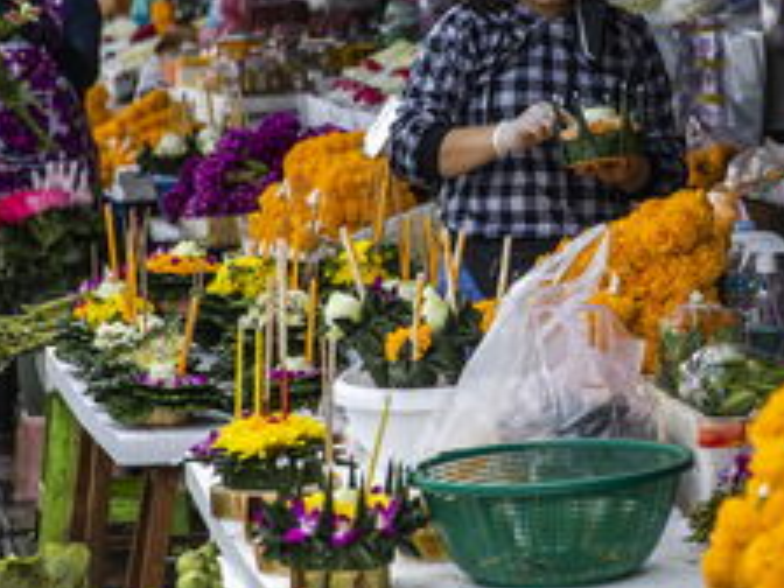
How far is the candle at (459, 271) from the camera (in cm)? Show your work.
Endpoints: (456, 233), (463, 303)
Actual size ≈ 14.8 cm
Apparent size = √((463 − 456)² + (303 − 233)²) = 70 px
Focal length ≈ 2450 px
Depth = focal length × actual size / apparent size = 2450 × 14.8 / 70 = 518.0 cm
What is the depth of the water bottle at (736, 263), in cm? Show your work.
Endpoints: (747, 219), (725, 305)
Actual size ≈ 19.1 cm
Apparent size = √((747 − 725)² + (305 − 219)²) = 89 px
Depth = focal length × actual size / apparent size = 2450 × 19.1 / 89 = 525.8 cm
